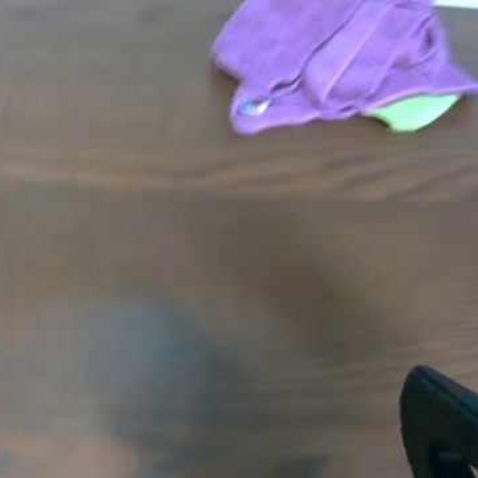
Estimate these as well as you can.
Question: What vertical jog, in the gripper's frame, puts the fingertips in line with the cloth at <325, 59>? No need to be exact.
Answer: up: 0.06 m

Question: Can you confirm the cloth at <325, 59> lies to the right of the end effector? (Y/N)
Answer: Y

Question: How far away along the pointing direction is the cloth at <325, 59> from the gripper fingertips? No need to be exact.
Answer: 0.35 m

